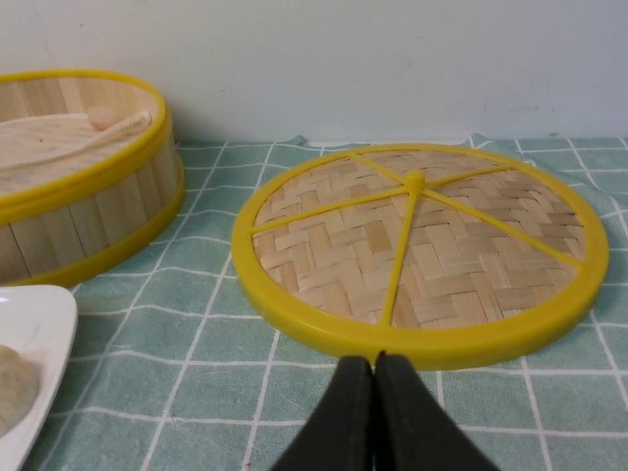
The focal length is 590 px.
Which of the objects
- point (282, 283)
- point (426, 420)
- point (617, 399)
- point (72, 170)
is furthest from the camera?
point (72, 170)

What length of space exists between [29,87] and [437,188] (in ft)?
1.317

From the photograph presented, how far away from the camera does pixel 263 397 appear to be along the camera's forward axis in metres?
0.316

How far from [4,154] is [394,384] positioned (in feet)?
1.701

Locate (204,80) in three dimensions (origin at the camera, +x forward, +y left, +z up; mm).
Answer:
(577, 104, 147)

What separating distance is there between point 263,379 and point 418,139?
0.338 meters

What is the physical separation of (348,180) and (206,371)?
19.4 cm

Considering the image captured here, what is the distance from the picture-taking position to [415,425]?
86 millimetres

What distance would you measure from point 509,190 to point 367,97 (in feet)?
0.617

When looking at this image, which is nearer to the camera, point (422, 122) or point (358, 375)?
point (358, 375)

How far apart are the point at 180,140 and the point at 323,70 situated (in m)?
0.166

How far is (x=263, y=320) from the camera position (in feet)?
1.202

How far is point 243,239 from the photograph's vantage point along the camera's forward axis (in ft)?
1.357

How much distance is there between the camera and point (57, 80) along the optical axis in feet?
1.908

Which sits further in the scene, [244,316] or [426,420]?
[244,316]

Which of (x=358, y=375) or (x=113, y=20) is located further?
(x=113, y=20)

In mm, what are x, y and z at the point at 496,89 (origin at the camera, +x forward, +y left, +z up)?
(546, -170, 136)

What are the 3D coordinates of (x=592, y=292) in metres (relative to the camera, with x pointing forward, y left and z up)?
(0.340, -0.163, -0.033)

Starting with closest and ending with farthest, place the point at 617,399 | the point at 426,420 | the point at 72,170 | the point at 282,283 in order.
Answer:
the point at 426,420 < the point at 617,399 < the point at 282,283 < the point at 72,170

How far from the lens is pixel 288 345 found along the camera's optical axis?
34.7 cm

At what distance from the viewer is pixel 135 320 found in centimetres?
37.7

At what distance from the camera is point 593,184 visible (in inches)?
18.90

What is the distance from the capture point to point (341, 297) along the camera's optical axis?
0.349 metres
